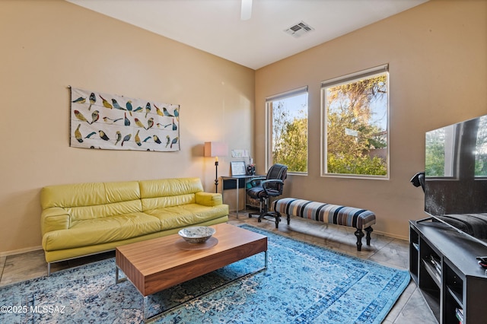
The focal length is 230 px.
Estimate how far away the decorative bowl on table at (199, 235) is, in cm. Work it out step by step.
Edge pixels: (177, 233), (215, 233)
True size ≈ 34.1 cm
Size in the image = 215 − 177 = 38 px
Depth = focal length × true size / size in the image = 230 × 34.1 / 38 = 206.4 cm
